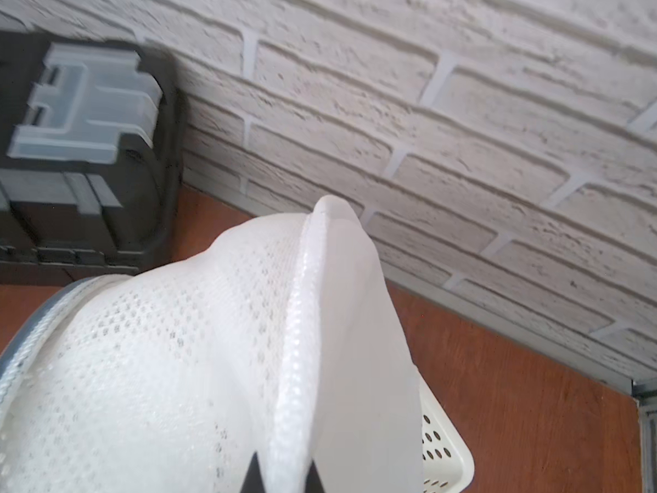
In the depth comparison of the basket located at <447, 452> and the surface at <96, 368>, the closer one is the surface at <96, 368>.
Measured in 3D, the distance from the surface at <218, 76> to the basket located at <447, 452> is 42.4 cm.
The photo places the surface at <152, 430> at a depth of 9.7 cm.
The camera sees the surface at <472, 321> at a depth of 50.6 cm.
The distance from the camera to the surface at <471, 127> comes out to 34.6 cm.
The photo places the surface at <2, 175> at a depth of 25.6 cm.
Relative to the camera, the surface at <218, 76> sits at a depth of 40.0 cm.
